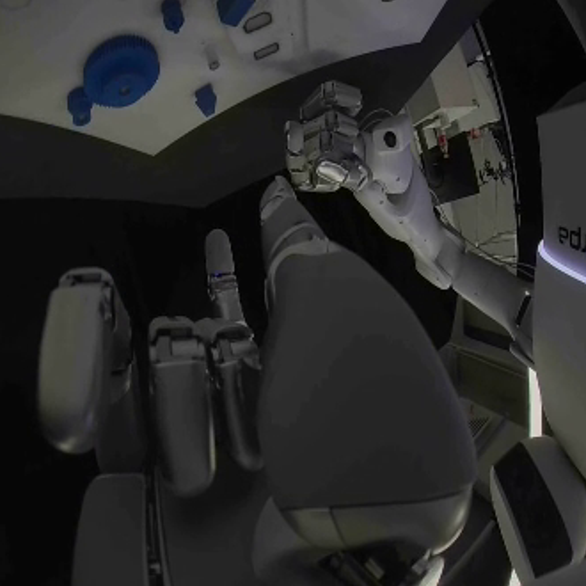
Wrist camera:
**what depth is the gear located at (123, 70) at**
114 mm.

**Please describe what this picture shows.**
The picture shows a close view of a grey robotic hand in the foreground, with another robotic hand and arm behind it and a pale surface holding several blue parts, including a gear, at the top left.

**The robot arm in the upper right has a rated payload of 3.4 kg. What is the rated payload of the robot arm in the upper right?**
The rated payload of the robot arm is 3.4 kg.

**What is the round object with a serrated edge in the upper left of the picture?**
It is a blue gear.

